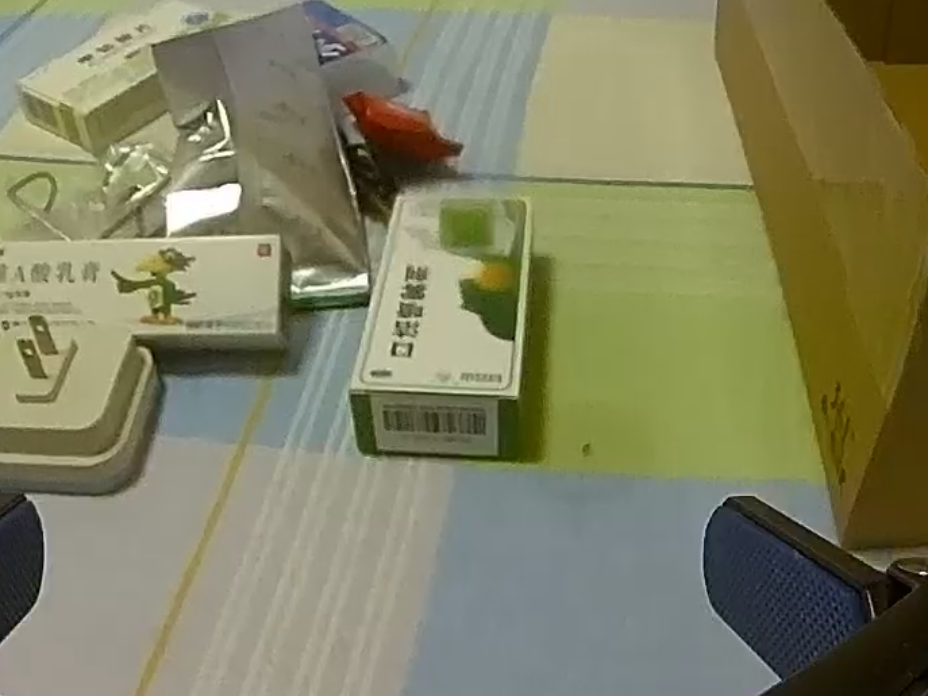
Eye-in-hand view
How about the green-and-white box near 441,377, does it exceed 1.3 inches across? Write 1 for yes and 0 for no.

1

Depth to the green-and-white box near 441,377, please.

~32.9 centimetres

